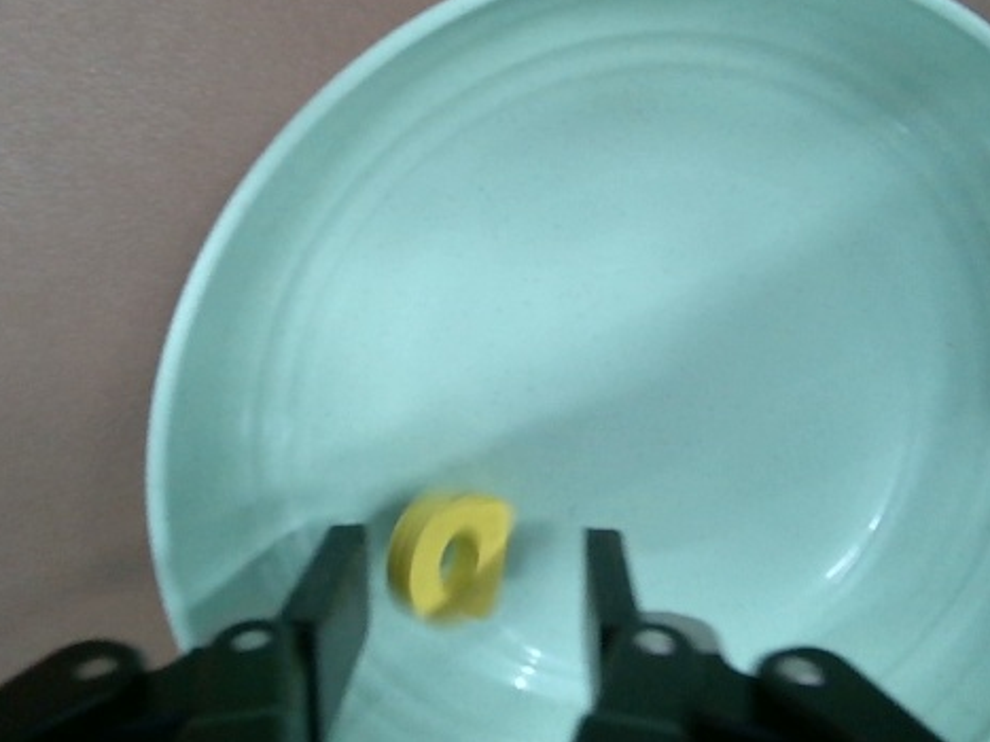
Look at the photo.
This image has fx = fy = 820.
Question: Based on this wrist cam shot, is the green plate at (698, 276) left of where the TCP is now?
Answer: no

Question: How far is the green plate at (698, 276) from the tool's pointing line, up or down, in the wrist camera image in centimeters?
Answer: 5.9 cm up

Question: find the forward offset of the green plate at (698, 276) from the fingertips along the gripper's pointing direction
I need it in centimeters.
Answer: 1.3 cm

